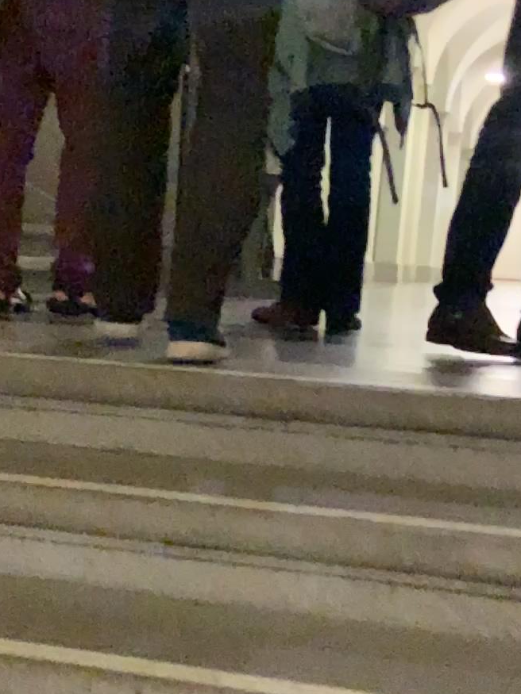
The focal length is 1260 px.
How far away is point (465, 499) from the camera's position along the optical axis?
188 cm

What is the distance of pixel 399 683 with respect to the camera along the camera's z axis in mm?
1532

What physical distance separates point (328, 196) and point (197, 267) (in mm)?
1449

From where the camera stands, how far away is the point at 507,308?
3.03m

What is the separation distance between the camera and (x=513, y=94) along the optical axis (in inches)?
116

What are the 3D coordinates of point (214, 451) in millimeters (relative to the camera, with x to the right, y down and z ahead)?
(-73, 170, 2035)

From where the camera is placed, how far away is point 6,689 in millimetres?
1565

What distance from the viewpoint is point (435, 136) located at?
2.97 m

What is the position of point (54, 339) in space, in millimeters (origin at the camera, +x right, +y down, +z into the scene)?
(-396, -16, 2412)

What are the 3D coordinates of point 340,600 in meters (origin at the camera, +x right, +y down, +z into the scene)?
(0.11, 0.35, 1.74)

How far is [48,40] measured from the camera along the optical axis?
3.58 m

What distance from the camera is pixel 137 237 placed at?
8.29ft

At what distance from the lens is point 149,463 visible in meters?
2.00
